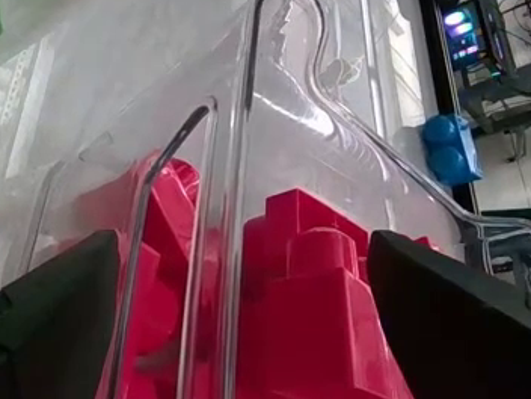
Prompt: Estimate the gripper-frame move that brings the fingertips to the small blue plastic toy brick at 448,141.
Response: right by 23.5 centimetres / down by 7.8 centimetres / forward by 36.6 centimetres

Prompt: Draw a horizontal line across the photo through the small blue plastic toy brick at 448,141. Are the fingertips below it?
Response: yes

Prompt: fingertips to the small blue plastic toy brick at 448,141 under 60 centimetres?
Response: yes

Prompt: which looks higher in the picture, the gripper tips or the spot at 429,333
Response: the gripper tips

